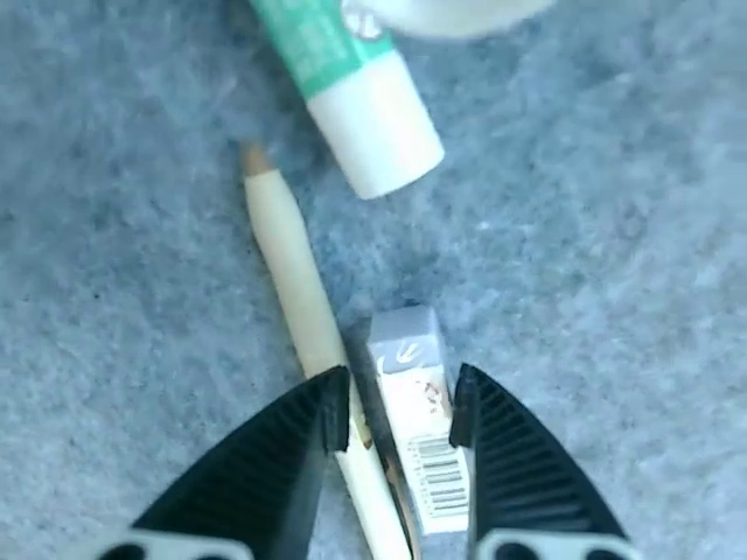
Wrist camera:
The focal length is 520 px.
Prompt: In image terms, which way, left or right, should the gripper shift to go from the small white eraser-like block at pixel (x=405, y=349) over to the white pen at pixel (x=278, y=226)?
Response: left

Prompt: In a mirror-image copy of the picture, is the white pen at pixel (x=278, y=226) farther left than the small white eraser-like block at pixel (x=405, y=349)?
Response: no

